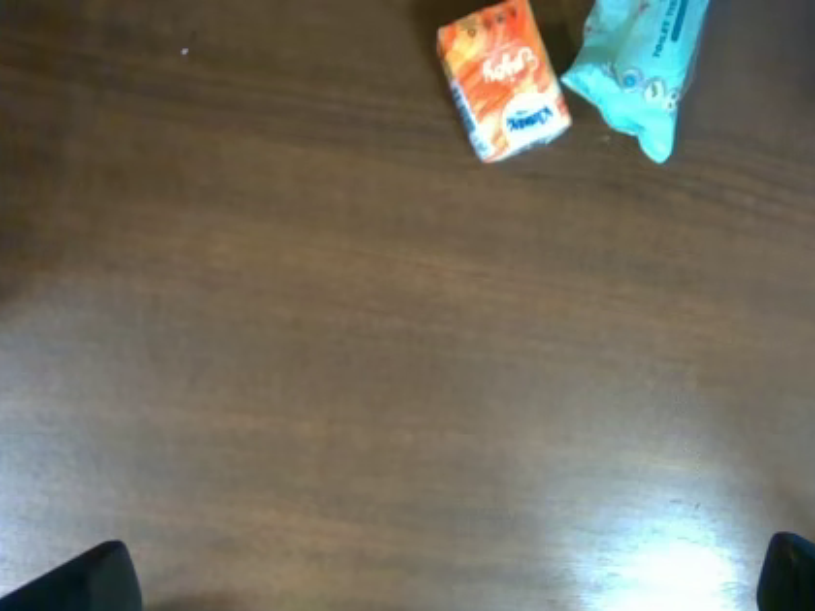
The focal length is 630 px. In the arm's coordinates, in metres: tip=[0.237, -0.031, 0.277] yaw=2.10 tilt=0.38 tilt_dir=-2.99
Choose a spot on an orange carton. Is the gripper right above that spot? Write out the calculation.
Orange carton: at (493, 55)
Where the gripper would land: (381, 358)
Gap right in the picture ≈ 0.060 m
Gap up in the picture ≈ 0.169 m
Picture right, in the arm's axes = (cos(yaw), sin(yaw)) = (cos(2.10), sin(2.10)) = (-0.505, 0.863)
Picture up, in the arm's axes = (-sin(yaw), cos(yaw)) = (-0.863, -0.505)
Move = gap right × picture right + gap up × picture up = 0.060 × (-0.505, 0.863) + 0.169 × (-0.863, -0.505) = (-0.176, -0.034) m
Target = tip + move = (0.237, -0.031) + (-0.176, -0.034) = (0.061, -0.065) m
Distance to move = √((-0.176)² + (-0.034)²) = 0.179 m
Lined up (within 0.02 m)? 0.179 ≥ 0.02, so no
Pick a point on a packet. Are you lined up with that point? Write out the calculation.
Packet: at (631, 74)
Where the gripper would land: (381, 358)
Gap right in the picture ≈ 0.132 m
Gap up in the picture ≈ 0.158 m
Picture right, in the arm's axes = (cos(yaw), sin(yaw)) = (cos(2.10), sin(2.10)) = (-0.505, 0.863)
Picture up, in the arm's axes = (-sin(yaw), cos(yaw)) = (-0.863, -0.505)
Move = gap right × picture right + gap up × picture up = 0.132 × (-0.505, 0.863) + 0.158 × (-0.863, -0.505) = (-0.203, 0.034) m
Target = tip + move = (0.237, -0.031) + (-0.203, 0.034) = (0.034, 0.003) m
Distance to move = √((-0.203)² + 0.034²) = 0.206 m
Lined up (within 0.02 m)? 0.206 ≥ 0.02, so no
